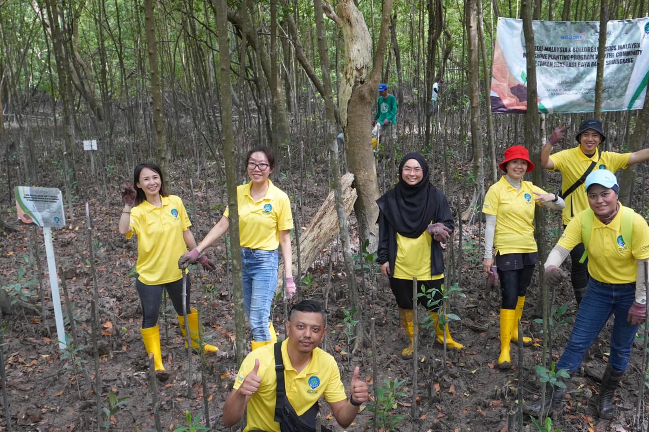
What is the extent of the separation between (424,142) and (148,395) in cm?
601

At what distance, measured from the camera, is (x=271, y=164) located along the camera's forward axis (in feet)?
11.2

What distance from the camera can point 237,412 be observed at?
7.56 ft

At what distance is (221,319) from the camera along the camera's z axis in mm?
4460

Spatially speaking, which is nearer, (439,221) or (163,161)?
(439,221)

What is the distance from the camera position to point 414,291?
283 centimetres

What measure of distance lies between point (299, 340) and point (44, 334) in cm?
288

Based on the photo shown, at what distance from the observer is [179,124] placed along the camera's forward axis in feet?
32.7

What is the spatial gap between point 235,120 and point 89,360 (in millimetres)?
10274

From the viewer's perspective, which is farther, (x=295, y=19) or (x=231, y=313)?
(x=295, y=19)

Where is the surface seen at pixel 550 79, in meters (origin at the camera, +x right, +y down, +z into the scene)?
(1.83, -1.10, 4.27)

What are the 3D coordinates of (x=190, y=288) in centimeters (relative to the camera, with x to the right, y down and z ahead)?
(-99, 54, 408)

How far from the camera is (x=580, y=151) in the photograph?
12.1ft

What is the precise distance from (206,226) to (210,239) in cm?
322

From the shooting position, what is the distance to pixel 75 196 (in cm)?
817

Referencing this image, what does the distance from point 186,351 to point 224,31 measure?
2530mm

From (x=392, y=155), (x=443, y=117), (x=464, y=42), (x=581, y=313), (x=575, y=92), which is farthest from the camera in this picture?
(x=443, y=117)

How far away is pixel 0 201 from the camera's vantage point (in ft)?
24.6

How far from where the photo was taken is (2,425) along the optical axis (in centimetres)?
314

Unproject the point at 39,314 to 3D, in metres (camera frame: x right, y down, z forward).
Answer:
(-2.30, 0.80, 4.54)

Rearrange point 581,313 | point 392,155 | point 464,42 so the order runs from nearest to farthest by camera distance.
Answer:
point 581,313 < point 392,155 < point 464,42

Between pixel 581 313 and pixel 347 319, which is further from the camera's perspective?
pixel 347 319

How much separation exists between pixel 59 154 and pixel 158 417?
10.1 m
